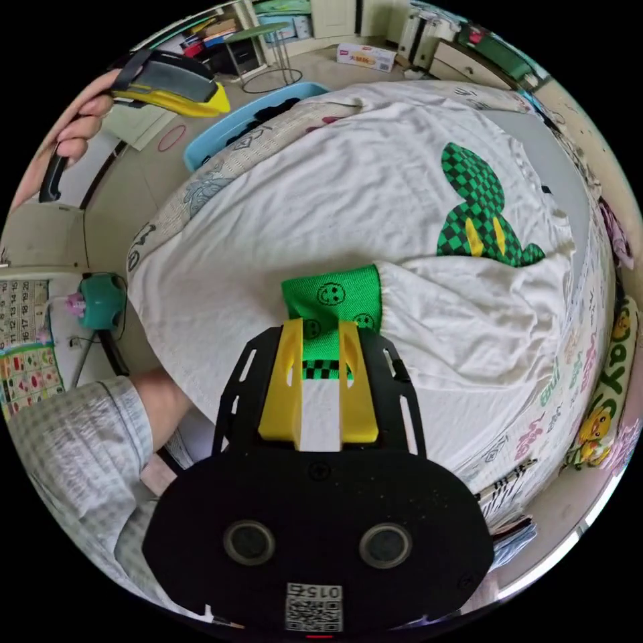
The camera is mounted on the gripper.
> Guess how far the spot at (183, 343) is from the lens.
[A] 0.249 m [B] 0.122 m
[A] 0.249 m
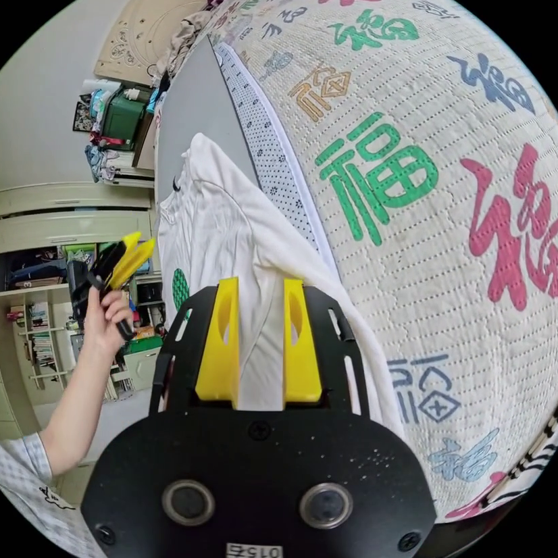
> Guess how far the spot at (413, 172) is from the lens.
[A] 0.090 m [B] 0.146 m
[B] 0.146 m
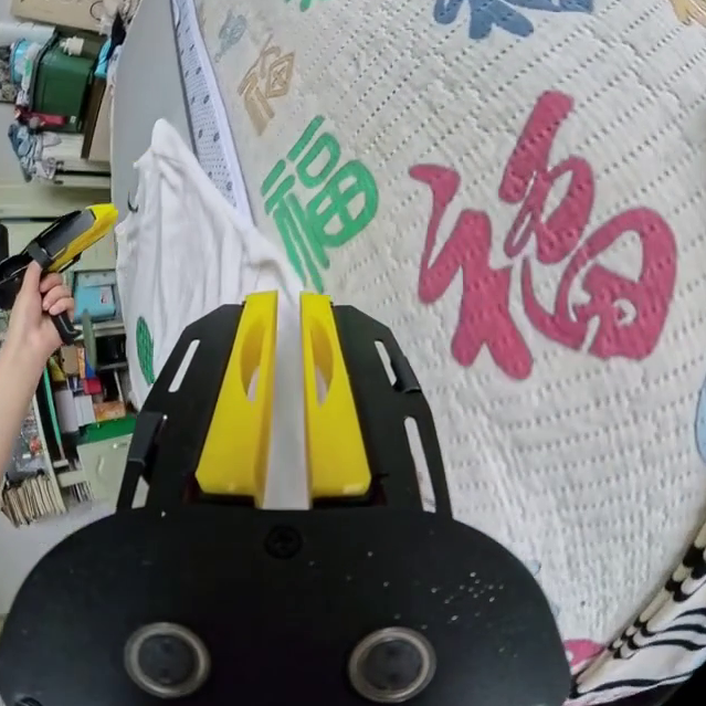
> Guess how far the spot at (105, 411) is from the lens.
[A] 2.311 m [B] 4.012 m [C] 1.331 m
[A] 2.311 m
